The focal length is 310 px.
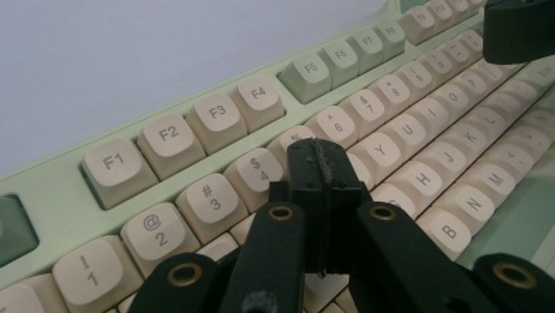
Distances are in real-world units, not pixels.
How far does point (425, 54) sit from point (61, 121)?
0.592 feet

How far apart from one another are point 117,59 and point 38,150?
0.214 feet

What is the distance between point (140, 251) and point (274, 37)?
0.16m

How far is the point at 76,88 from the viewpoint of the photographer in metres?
0.16

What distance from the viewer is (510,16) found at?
0.10 m

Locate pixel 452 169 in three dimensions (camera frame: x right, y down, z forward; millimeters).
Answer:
(70, 5, 121)

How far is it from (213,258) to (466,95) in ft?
0.45

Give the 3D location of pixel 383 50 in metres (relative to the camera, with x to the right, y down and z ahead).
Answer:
(0.052, -0.052, 0.150)

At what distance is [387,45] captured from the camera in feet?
0.50

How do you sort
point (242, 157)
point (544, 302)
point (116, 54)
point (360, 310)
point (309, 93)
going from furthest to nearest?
point (116, 54)
point (309, 93)
point (242, 157)
point (360, 310)
point (544, 302)

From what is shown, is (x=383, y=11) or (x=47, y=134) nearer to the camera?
(x=47, y=134)

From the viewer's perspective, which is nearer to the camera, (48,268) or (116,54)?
(48,268)

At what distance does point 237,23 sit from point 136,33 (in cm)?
6.4

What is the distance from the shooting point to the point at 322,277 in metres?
0.08

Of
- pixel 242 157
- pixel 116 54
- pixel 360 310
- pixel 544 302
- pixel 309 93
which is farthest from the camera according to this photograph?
pixel 116 54

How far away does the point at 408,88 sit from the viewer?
142mm

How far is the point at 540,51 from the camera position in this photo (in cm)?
10.6

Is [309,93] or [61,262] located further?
[309,93]

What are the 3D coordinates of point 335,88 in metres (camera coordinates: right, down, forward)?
(0.027, -0.031, 0.140)

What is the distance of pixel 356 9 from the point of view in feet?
0.77

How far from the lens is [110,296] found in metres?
0.08

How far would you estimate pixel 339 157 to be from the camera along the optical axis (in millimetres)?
87

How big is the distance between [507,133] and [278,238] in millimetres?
140
